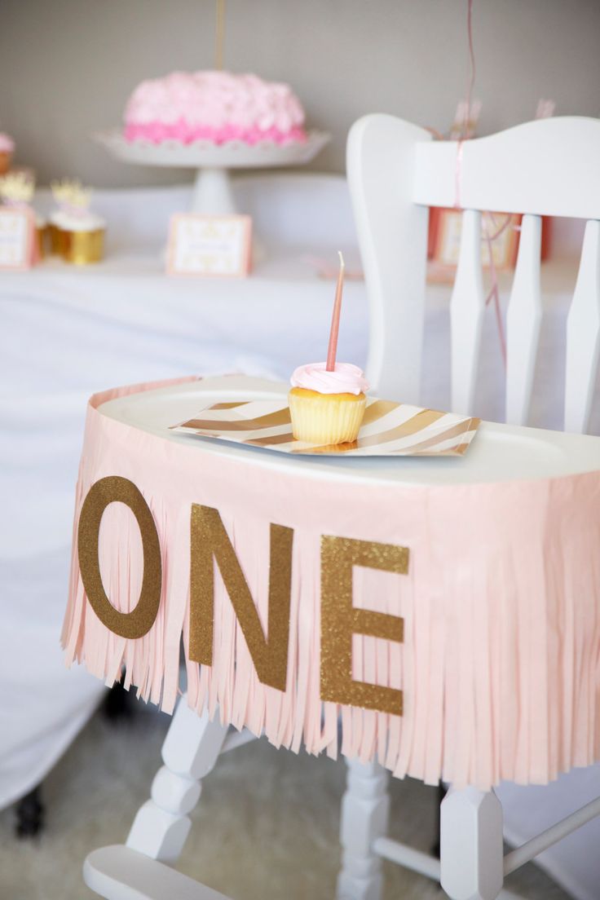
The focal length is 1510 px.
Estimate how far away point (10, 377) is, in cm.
184.2
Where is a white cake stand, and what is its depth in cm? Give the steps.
Location: (213, 161)
Opposite edges: (96, 139), (309, 161)
Apparent size = √((309 − 96)² + (161 − 139)²) = 214 px
Actual size ≈ 28.7 cm
Depth = focal length × actual size ÷ apparent size = 1510 × 28.7 ÷ 214 = 202.5 cm
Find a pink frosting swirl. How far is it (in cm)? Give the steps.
Location: (330, 379)
Opposite edges: (292, 375), (368, 382)
Apparent size = √((368 − 292)² + (382 − 375)²) = 76 px
Actual size ≈ 6.0 cm
Depth = focal length × actual size ÷ apparent size = 1510 × 6.0 ÷ 76 = 119.2 cm
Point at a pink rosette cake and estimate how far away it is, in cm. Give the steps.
Location: (213, 109)
Opposite edges: (125, 109), (303, 111)
Apparent size = √((303 − 125)² + (111 − 109)²) = 178 px
Actual size ≈ 23.6 cm
Depth = focal length × actual size ÷ apparent size = 1510 × 23.6 ÷ 178 = 200.2 cm
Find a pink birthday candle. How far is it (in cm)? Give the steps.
Location: (336, 319)
Opposite edges: (330, 371), (339, 250)
Apparent size = √((339 − 330)² + (371 − 250)²) = 121 px
Actual size ≈ 9.5 cm
Depth = focal length × actual size ÷ apparent size = 1510 × 9.5 ÷ 121 = 118.6 cm
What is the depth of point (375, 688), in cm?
111.0
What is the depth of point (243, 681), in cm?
116.0
